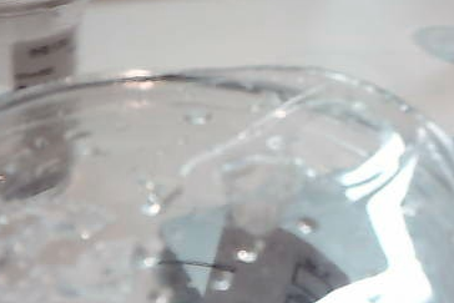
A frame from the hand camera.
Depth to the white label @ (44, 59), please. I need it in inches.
about 9.0 in

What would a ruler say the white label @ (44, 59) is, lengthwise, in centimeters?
about 2.8 cm

